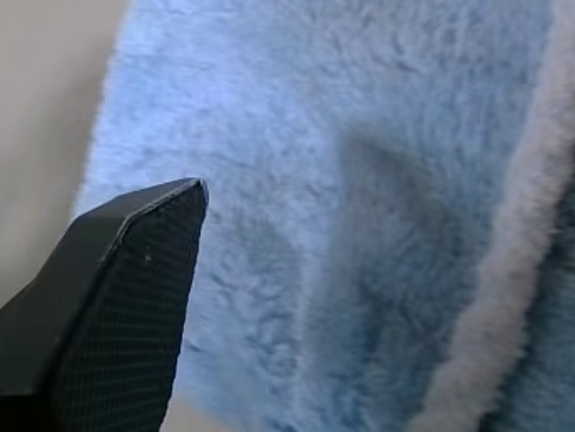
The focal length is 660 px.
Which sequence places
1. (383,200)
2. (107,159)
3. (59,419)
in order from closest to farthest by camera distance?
(59,419) < (383,200) < (107,159)

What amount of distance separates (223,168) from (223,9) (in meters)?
0.032

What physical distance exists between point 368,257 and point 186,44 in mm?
71

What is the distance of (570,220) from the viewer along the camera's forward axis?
0.072 metres

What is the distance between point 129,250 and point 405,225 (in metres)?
0.035

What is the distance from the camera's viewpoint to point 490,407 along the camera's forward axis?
0.237 ft

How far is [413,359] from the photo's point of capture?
3.17 inches

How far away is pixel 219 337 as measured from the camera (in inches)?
4.48

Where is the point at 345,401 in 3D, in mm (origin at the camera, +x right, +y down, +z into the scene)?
(8, 24, 88)

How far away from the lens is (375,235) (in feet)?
0.301

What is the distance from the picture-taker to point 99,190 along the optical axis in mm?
153

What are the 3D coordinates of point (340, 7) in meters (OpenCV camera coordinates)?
(0.008, -0.033, 0.104)

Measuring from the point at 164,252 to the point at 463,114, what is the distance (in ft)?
0.135

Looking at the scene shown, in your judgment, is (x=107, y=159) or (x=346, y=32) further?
(x=107, y=159)

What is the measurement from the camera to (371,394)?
0.278ft

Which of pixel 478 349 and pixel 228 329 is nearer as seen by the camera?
pixel 478 349

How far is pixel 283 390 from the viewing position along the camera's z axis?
3.90 inches

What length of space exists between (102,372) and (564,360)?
0.049 metres

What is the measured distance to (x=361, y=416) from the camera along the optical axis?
0.280 ft

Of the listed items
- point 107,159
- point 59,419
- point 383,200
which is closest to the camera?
point 59,419

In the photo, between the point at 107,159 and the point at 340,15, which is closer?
the point at 340,15

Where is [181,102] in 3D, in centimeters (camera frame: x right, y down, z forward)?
(-2.2, -2.4, 14.1)

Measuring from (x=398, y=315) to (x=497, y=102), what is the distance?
30 millimetres
